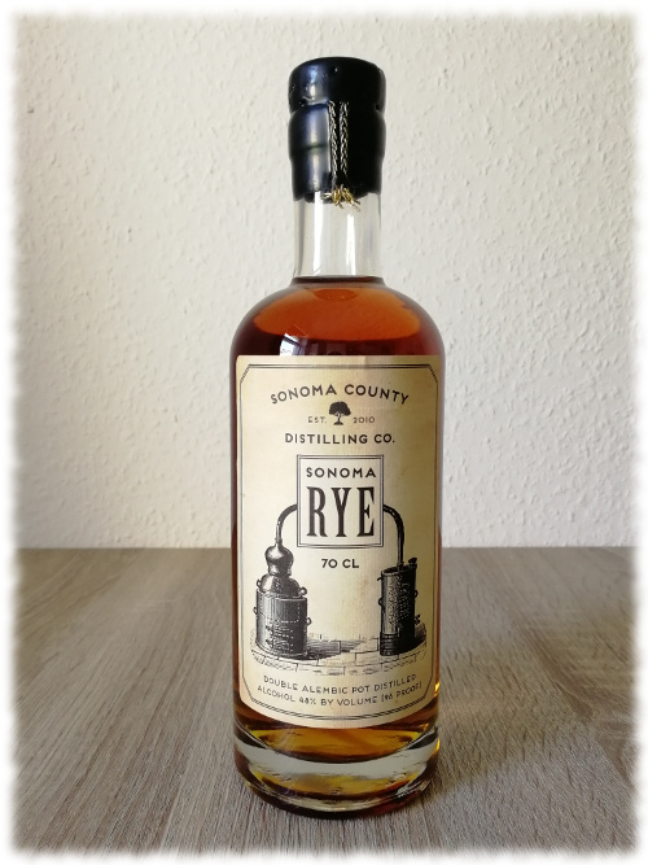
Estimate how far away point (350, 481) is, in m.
0.220
